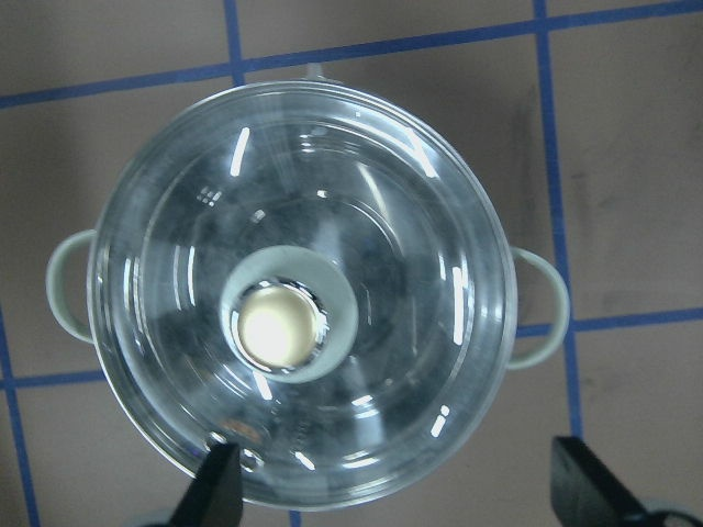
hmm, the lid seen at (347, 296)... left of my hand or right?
Going by the photo, left.
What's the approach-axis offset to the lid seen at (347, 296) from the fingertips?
Something like 122 millimeters.
